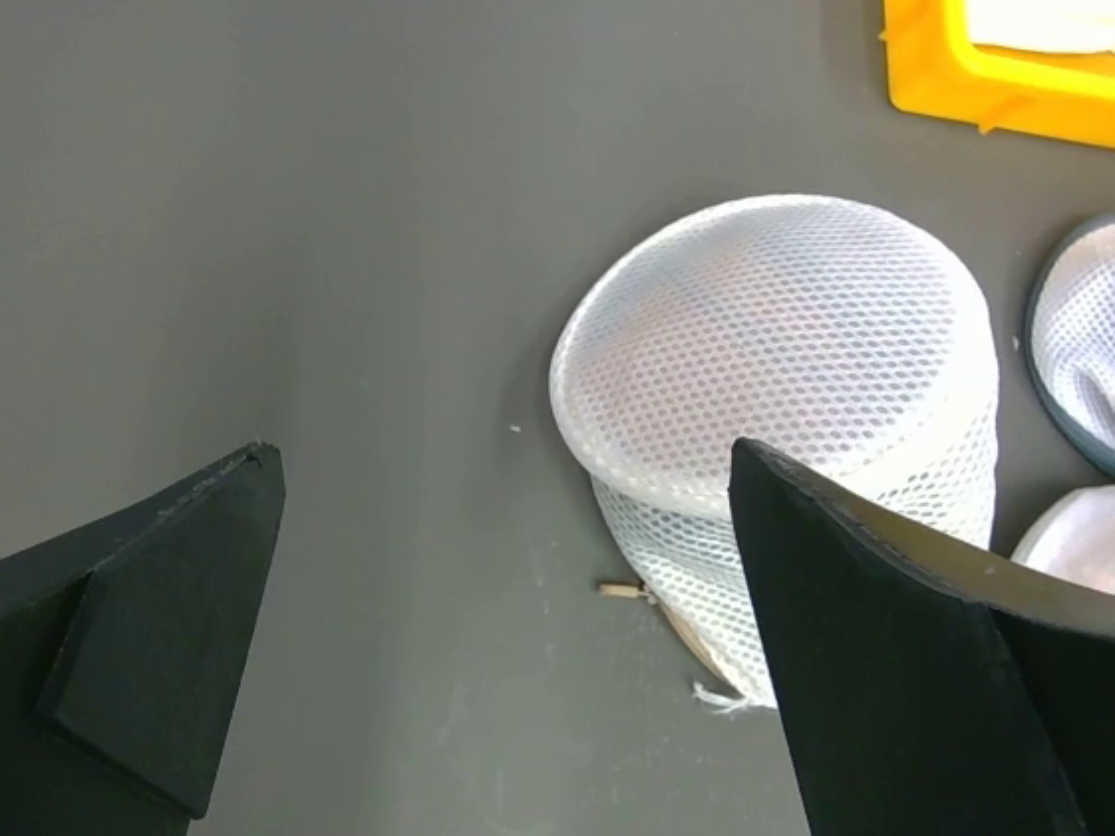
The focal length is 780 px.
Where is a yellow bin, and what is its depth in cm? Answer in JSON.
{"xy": [945, 76], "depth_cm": 37.5}
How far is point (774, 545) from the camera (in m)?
0.12
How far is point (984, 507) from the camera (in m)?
0.28
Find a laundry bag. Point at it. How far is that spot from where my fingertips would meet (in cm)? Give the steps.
Where the fingertips would meet: pixel (502, 460), depth ≈ 14.9 cm
Laundry bag: pixel (815, 328), depth ≈ 27.3 cm
Ahead = object depth - fingertip depth = 27.3 - 14.9 = 12.4 cm
Right of the fingertips ≈ 11.2 cm
Down from the fingertips ≈ -3.0 cm
Total distance = sqrt(ahead^2 + right^2 + down^2) = sqrt(12.4^2 + 11.2^2 + (-3.0)^2) = 17.0 cm
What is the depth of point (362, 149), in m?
0.36
